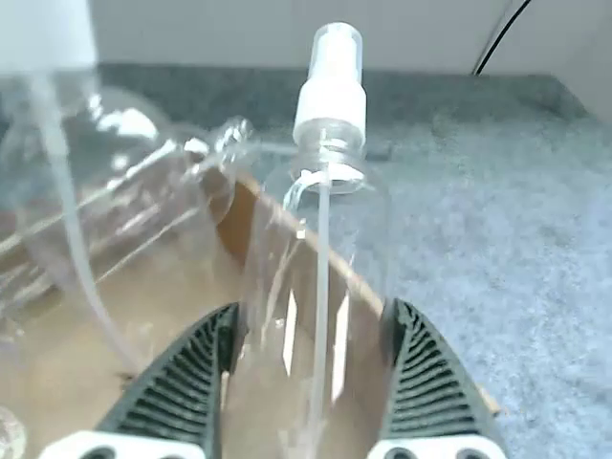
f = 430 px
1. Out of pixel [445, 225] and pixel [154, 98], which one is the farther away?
pixel [154, 98]
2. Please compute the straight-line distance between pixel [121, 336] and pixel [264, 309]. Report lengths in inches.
3.4 inches
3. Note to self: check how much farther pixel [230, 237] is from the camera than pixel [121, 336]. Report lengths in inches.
1.2 inches
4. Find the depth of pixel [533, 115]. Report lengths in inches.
14.8 inches
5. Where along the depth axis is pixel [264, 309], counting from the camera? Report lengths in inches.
4.2 inches
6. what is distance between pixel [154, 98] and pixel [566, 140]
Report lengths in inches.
12.6 inches
